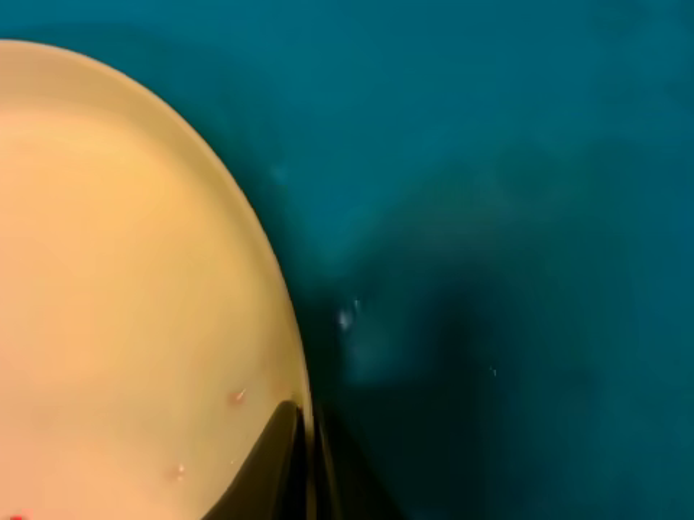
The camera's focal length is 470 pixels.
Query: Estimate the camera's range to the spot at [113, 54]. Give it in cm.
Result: 12.5 centimeters.
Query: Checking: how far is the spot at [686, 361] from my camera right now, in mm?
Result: 102 millimeters.
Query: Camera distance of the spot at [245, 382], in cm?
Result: 10.1 centimeters.
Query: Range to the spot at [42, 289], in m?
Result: 0.111 meters.
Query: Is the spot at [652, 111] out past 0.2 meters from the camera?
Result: Nope.
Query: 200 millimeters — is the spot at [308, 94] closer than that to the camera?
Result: Yep.
